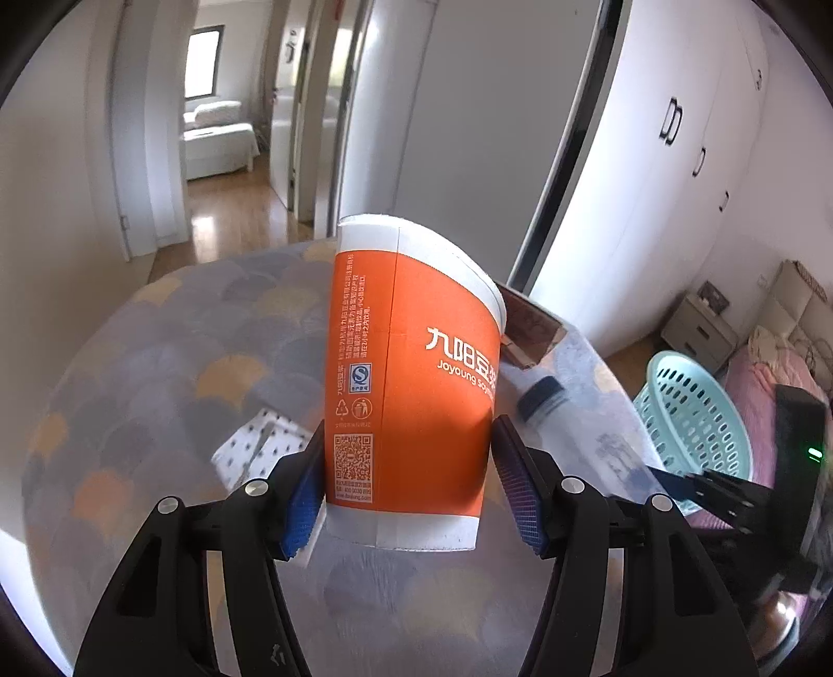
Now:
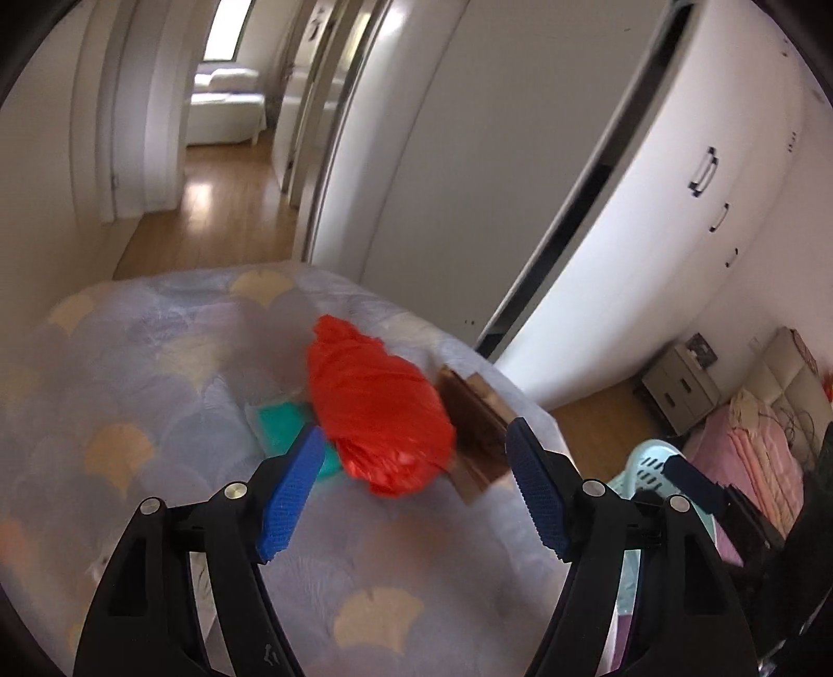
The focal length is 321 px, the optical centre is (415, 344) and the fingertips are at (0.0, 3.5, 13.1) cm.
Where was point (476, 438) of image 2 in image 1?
[520, 330]
